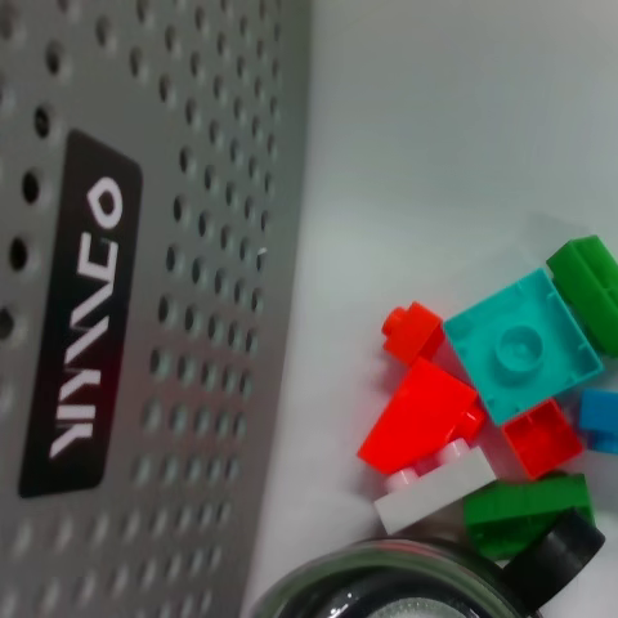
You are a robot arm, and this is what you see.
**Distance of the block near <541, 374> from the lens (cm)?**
20.5 cm

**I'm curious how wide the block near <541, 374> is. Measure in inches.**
1.2 in

